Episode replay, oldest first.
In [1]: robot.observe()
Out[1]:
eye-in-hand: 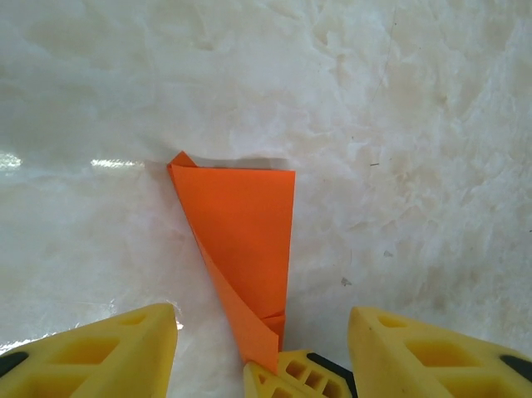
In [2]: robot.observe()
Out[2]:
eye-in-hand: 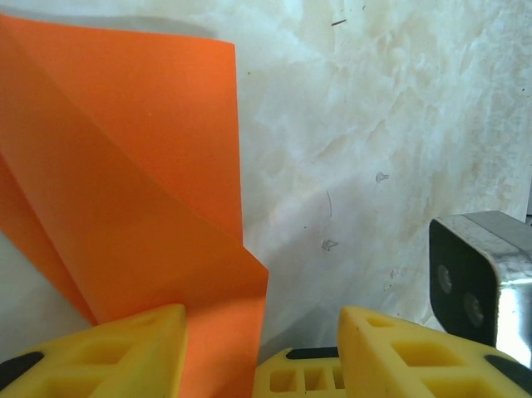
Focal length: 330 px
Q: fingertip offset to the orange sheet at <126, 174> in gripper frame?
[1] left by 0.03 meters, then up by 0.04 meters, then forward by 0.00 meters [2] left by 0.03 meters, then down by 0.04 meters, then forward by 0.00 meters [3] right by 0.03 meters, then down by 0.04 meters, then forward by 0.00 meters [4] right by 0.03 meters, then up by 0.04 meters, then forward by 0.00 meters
[1] left by 0.03 meters, then up by 0.04 meters, then forward by 0.00 meters
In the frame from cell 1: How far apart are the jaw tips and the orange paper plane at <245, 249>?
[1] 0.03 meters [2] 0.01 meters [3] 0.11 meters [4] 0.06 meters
[3] 0.11 meters
